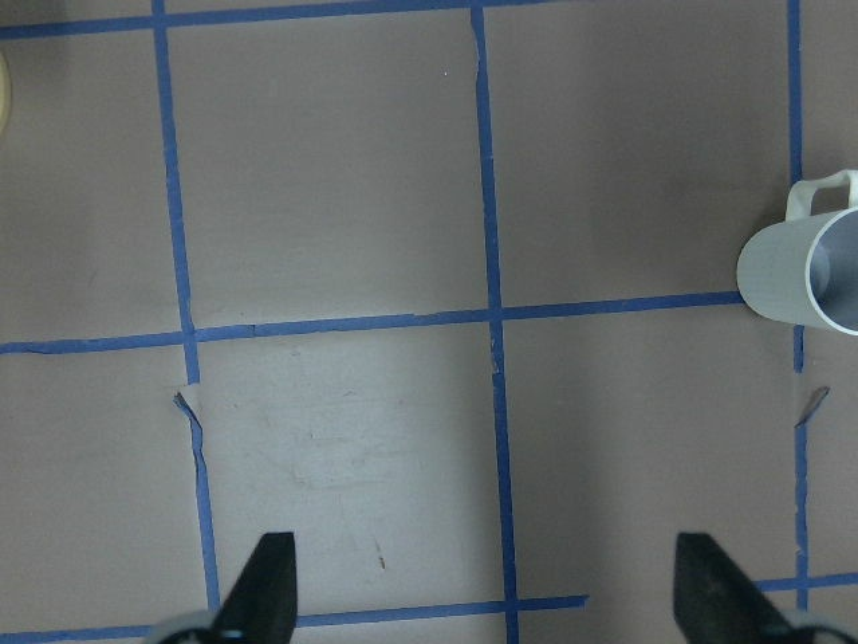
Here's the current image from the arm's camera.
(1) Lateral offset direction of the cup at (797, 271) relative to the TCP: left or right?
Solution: right
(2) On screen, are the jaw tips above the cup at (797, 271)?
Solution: no
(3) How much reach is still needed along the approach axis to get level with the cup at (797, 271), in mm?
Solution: roughly 248 millimeters
